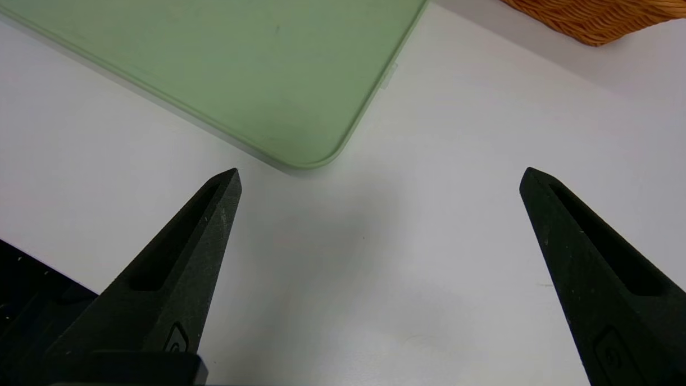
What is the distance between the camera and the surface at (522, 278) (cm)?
28.3 cm
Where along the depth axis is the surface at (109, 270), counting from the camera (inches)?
10.1 in
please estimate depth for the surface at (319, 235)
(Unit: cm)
27.8 cm
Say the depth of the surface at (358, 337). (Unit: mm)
258 mm
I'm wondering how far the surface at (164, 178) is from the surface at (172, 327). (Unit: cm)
23.7 cm
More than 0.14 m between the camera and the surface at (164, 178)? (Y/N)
Y
